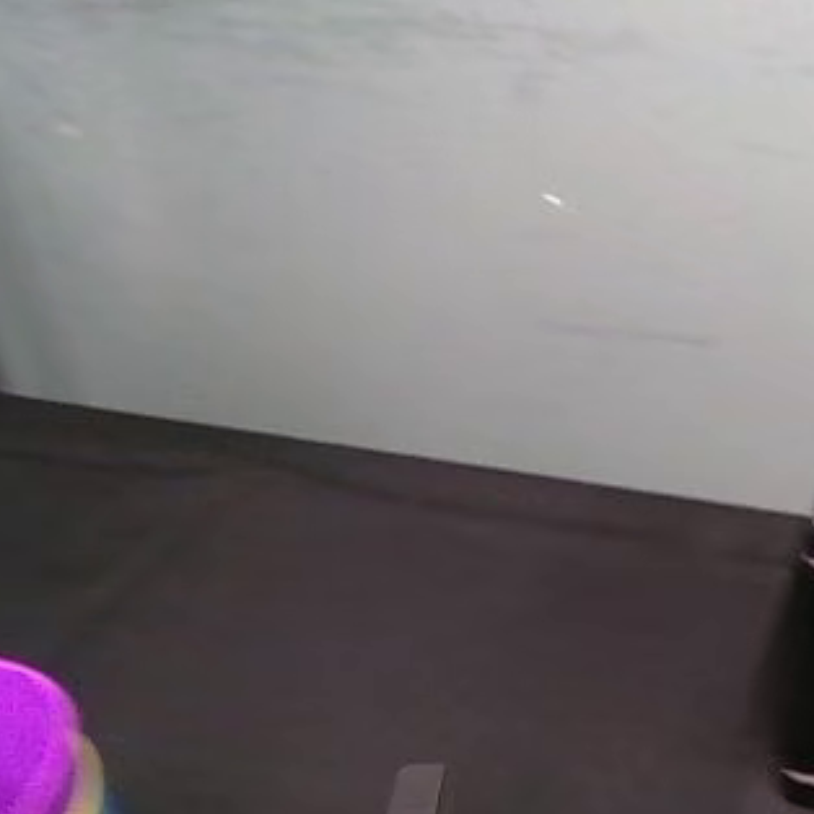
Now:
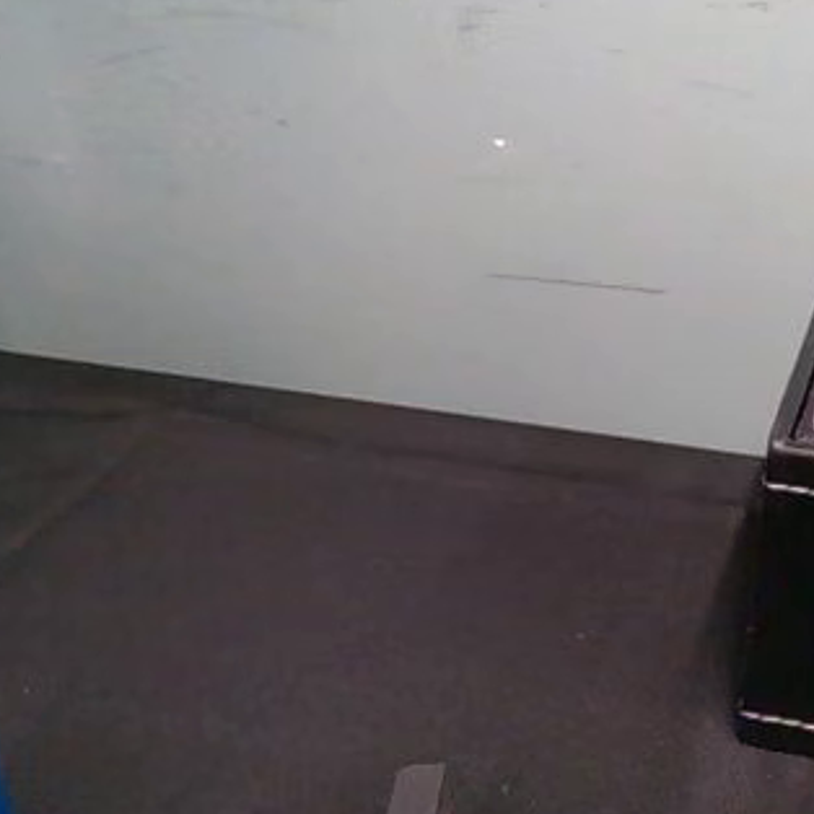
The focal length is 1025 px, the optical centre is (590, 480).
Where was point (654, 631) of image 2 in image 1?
[704, 690]
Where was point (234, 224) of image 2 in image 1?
[299, 276]
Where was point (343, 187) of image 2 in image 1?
[404, 242]
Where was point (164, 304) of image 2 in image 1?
[231, 351]
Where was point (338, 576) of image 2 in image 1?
[404, 632]
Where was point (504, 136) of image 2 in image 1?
[560, 194]
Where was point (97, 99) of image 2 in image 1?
[172, 159]
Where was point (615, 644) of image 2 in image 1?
[667, 703]
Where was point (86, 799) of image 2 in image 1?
out of view
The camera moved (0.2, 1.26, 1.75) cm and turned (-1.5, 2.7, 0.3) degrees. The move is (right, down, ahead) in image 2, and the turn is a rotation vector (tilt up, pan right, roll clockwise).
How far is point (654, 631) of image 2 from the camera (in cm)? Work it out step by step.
Same point in image 1: (704, 690)
Lens distortion: small
Corrected for the turn = (704, 690) rotated by (1.5, -2.7, -0.3) degrees = (656, 661)
Disparity in y = 661 − 631 = 30 px
Pixels from centre = 661 − 480 = 181 px
Depth = (focal length × move down − pixels from centre × move ahead) ÷ disparity = (1025 × 1.26 − 181 × 1.75) ÷ 30 = (1291.5 − 316.75) ÷ 30 = 974.75 ÷ 30 = 32.5 cm
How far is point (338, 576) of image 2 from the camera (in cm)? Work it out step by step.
Same point in image 1: (404, 632)
Lens distortion: small
Corrected for the turn = (404, 632) rotated by (1.5, -2.7, -0.3) degrees = (355, 607)
Disparity in y = 607 − 576 = 31 px
Pixels from centre = 607 − 480 = 127 px
Depth = (focal length × move down − pixels from centre × move ahead) ÷ disparity = (1025 × 1.26 − 127 × 1.75) ÷ 31 = (1291.5 − 222.25) ÷ 31 = 1069.25 ÷ 31 = 34.5 cm
